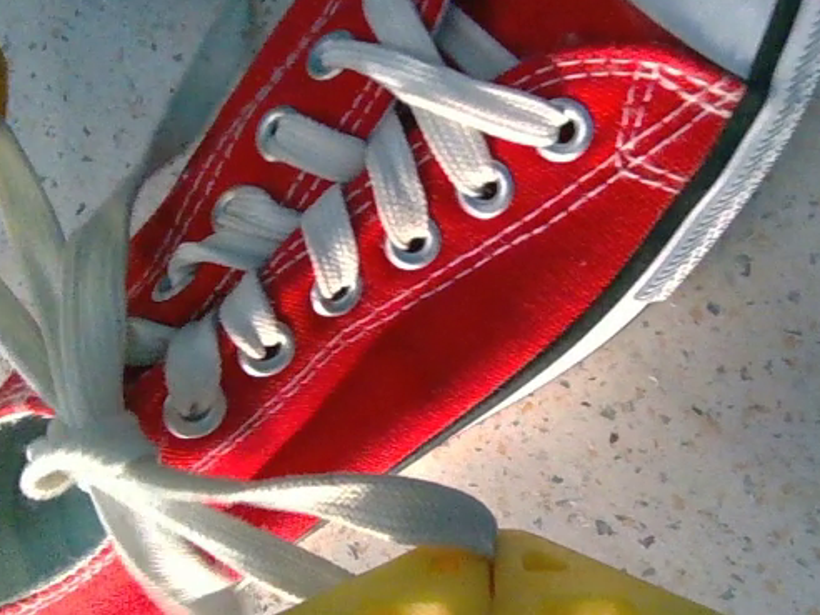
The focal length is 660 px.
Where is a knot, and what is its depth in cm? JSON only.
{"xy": [84, 455], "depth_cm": 9.0}
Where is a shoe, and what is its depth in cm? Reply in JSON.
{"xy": [399, 239], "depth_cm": 11.1}
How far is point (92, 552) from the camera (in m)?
0.121
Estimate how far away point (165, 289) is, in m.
0.110
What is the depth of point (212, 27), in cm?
16.7
